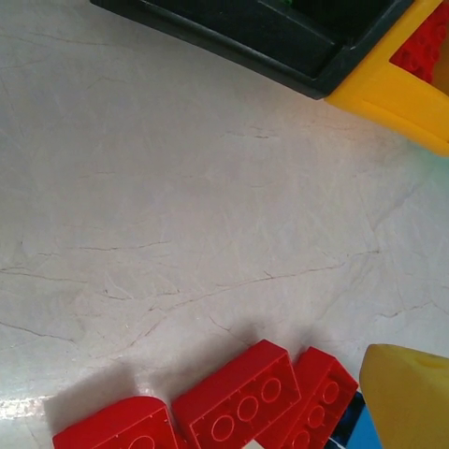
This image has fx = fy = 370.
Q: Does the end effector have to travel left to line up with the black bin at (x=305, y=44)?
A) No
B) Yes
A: A
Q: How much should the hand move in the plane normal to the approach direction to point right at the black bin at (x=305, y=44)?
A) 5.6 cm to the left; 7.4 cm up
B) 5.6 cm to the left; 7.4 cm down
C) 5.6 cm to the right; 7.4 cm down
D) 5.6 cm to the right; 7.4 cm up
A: D
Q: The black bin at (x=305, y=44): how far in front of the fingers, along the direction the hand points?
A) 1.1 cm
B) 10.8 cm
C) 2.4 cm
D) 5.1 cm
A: B
